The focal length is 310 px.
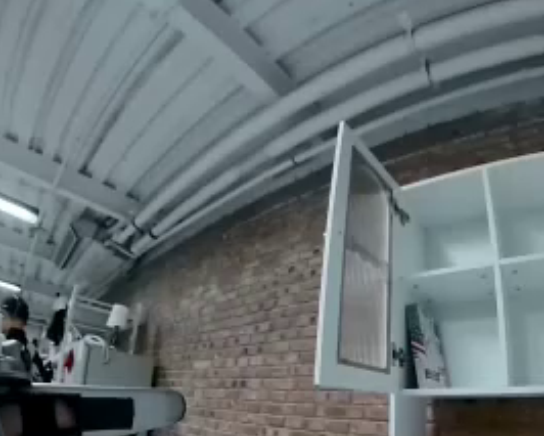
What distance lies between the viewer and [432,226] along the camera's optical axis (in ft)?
3.387

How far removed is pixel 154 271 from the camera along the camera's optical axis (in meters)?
3.051

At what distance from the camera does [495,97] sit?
124.6 centimetres

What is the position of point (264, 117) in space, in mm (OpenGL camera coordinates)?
(-47, 493, -1648)

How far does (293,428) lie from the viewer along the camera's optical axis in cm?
109.7

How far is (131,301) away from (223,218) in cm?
155.6

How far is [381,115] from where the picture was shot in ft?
4.917

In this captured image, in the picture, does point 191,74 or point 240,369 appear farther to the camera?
point 191,74

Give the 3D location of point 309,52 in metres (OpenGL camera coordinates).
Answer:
(0.153, 0.893, -1.718)

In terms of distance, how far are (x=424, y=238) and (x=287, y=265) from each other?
0.795 meters

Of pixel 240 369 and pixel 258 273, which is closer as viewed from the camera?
pixel 240 369

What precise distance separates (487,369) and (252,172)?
1705 mm

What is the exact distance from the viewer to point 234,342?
1652 mm

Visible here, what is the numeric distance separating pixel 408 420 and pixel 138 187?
2.916 metres

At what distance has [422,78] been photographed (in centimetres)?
123.7

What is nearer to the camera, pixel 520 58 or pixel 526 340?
pixel 526 340

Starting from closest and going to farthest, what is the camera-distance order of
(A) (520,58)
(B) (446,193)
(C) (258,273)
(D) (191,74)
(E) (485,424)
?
1. (E) (485,424)
2. (B) (446,193)
3. (A) (520,58)
4. (C) (258,273)
5. (D) (191,74)

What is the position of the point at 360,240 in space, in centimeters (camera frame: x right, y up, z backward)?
(20.1, -4.6, -70.9)

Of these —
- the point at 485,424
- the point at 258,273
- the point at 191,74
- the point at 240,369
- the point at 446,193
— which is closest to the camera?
the point at 485,424

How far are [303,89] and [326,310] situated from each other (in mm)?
1202

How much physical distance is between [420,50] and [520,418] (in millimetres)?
1389

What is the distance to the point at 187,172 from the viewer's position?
82.02 inches

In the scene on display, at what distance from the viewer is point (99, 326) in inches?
92.58
